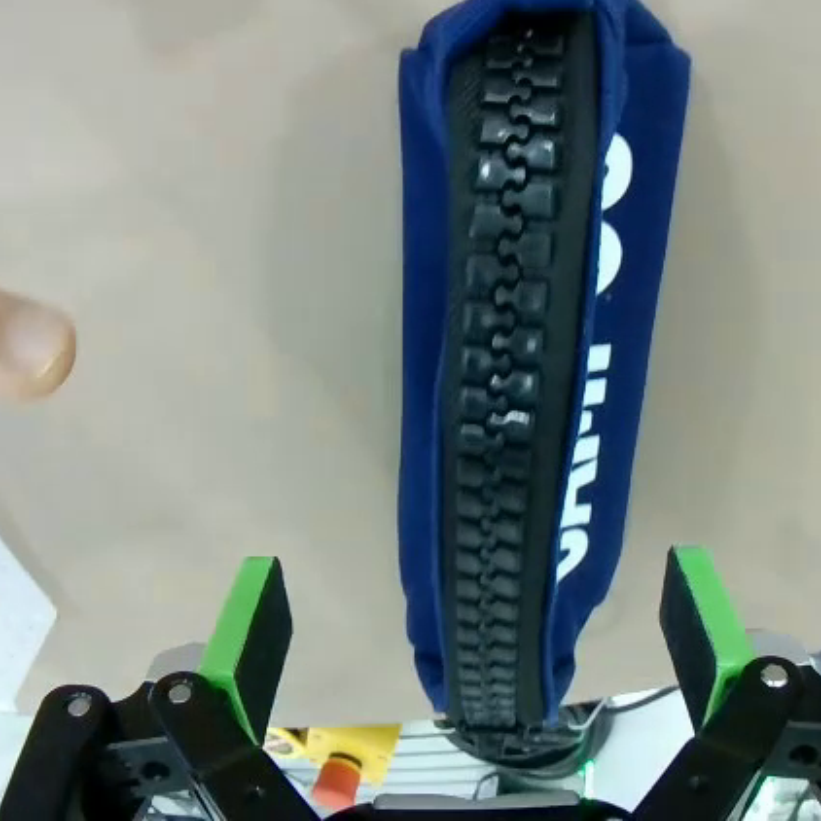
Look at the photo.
How far is the chunky matt black plastic zip from me, looking through this camera?

0.113 meters

Ignore everything else; how wide is the chunky matt black plastic zip?

0.023 meters

